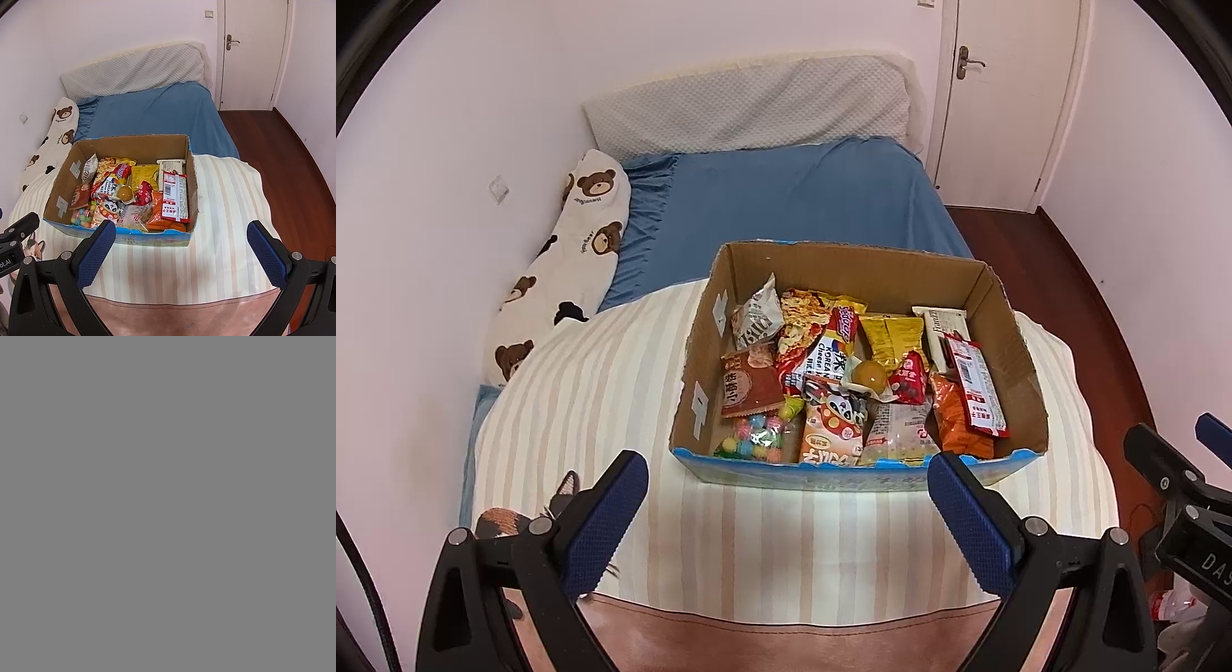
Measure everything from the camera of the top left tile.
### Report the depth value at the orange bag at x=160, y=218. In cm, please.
About 32 cm from the camera.

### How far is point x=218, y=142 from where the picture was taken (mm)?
Roughly 935 mm from the viewpoint.

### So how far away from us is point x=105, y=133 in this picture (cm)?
It's about 117 cm away.

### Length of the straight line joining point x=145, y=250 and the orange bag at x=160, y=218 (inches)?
I get 4 in.

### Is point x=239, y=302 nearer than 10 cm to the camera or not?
nope

